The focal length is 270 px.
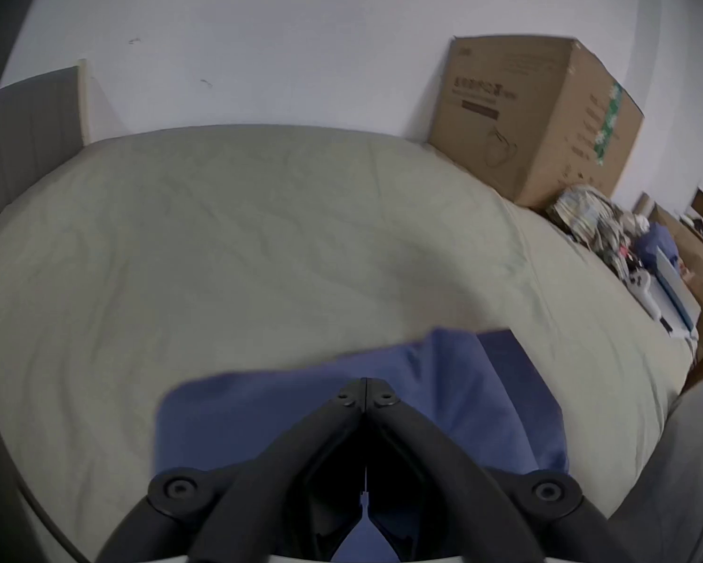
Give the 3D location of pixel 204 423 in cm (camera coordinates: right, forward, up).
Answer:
(-9.7, 14.4, -9.5)

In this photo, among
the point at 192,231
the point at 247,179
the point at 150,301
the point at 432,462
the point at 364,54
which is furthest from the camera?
the point at 364,54

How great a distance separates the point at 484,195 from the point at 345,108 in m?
0.655

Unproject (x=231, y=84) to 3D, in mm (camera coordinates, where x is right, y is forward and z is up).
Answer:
(-451, 730, 707)

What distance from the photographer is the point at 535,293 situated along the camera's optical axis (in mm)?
310

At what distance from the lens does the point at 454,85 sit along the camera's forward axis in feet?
2.549

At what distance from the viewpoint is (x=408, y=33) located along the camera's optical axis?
69.4 centimetres

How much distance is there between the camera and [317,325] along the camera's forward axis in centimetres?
22.9

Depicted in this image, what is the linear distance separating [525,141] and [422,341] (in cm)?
64.7

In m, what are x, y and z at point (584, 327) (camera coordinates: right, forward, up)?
(0.318, 0.271, -0.070)

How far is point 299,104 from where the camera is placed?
84.3 centimetres

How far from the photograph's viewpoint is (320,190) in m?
0.436

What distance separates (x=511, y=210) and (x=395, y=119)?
0.673 m

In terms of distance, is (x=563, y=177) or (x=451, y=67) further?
(x=451, y=67)

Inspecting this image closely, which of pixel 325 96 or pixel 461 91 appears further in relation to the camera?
pixel 325 96

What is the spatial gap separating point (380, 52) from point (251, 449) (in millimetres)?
1143

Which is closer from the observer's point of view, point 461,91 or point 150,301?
point 150,301

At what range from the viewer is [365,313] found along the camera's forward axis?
248mm

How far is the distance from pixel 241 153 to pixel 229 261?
40.7 centimetres

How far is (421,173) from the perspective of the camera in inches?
23.99

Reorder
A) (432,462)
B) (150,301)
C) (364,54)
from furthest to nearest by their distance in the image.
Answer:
(364,54), (150,301), (432,462)

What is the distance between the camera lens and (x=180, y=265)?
0.253 m

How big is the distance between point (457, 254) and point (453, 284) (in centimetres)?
6.7
